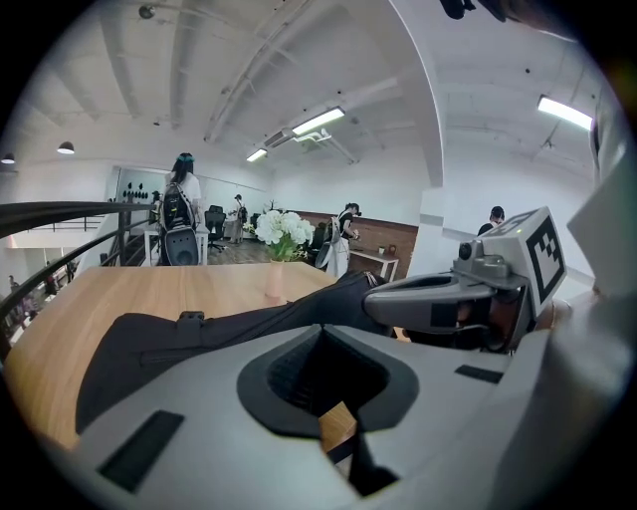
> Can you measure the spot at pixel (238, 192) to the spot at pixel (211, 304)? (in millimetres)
5898
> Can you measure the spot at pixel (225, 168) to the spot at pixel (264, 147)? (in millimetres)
1931
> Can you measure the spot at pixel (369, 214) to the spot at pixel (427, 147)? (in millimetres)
1952
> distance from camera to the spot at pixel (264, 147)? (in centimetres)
372.4
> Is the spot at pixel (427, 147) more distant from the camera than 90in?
no
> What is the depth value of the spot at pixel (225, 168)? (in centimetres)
448.8
